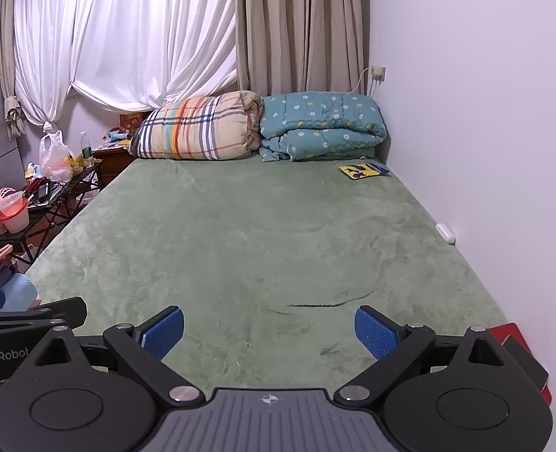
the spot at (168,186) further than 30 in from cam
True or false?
True
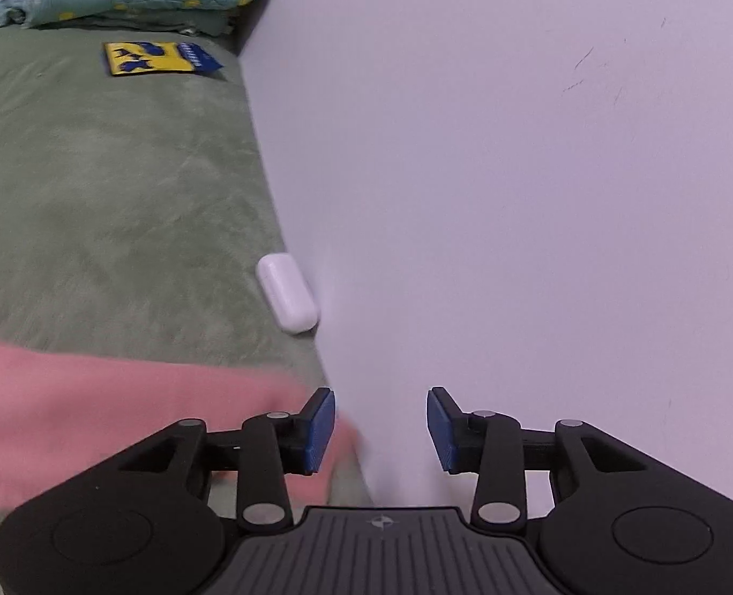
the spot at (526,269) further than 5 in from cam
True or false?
True
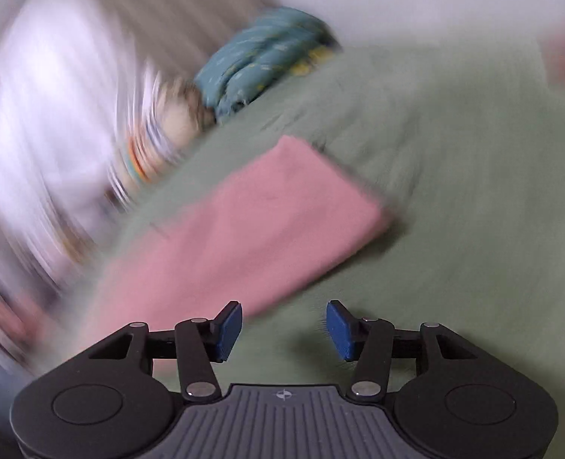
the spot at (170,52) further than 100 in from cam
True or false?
False
